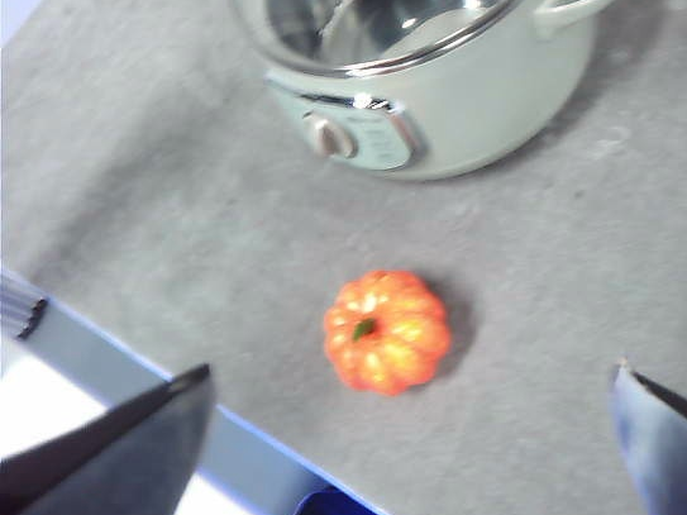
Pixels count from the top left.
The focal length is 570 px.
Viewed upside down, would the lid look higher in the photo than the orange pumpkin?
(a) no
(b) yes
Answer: (a) no
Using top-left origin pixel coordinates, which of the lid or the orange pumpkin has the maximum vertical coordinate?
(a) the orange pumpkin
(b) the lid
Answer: (a) the orange pumpkin
